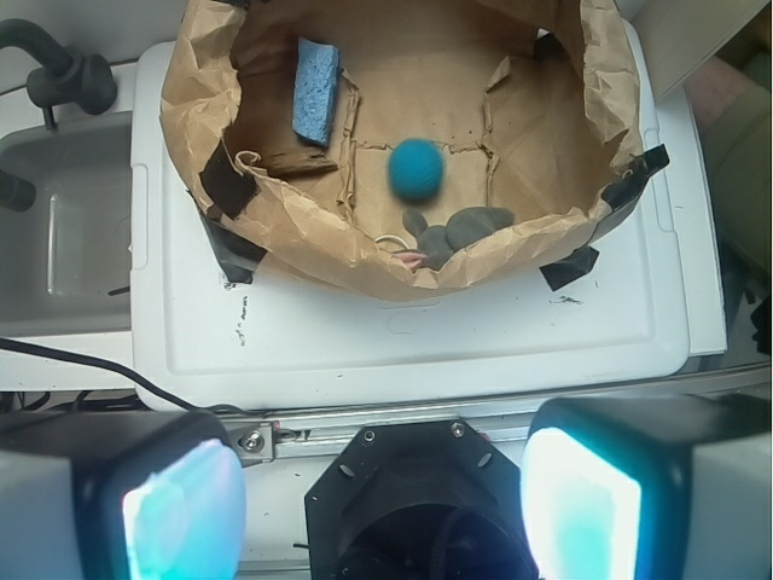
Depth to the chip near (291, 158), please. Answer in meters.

0.285 meters

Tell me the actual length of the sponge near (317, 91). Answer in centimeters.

6.7 centimeters

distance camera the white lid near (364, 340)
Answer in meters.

0.291 meters

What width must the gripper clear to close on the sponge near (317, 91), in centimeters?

3.0 centimeters

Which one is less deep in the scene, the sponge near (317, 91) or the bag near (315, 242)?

The bag

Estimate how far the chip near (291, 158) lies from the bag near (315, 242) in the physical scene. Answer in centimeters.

13.9 centimeters

